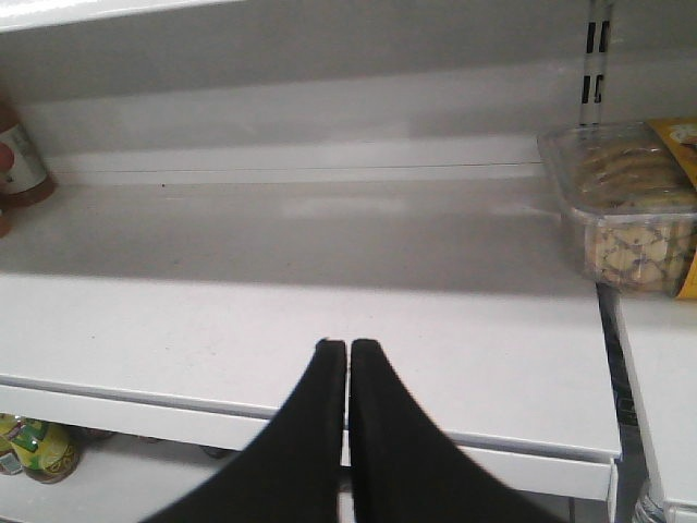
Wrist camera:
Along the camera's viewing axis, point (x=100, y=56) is 0.679 metres out.
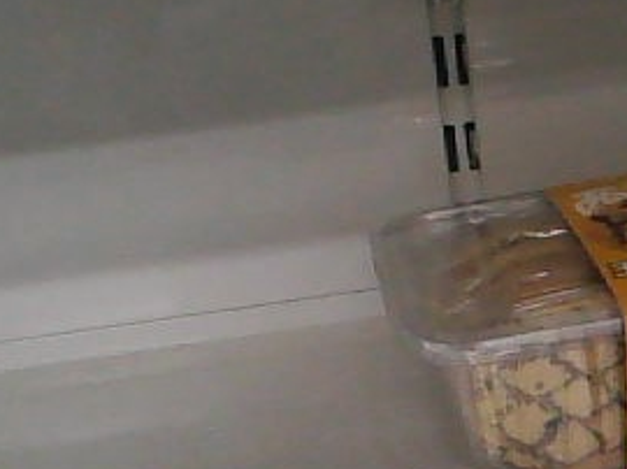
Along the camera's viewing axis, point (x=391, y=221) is 0.648 metres out.
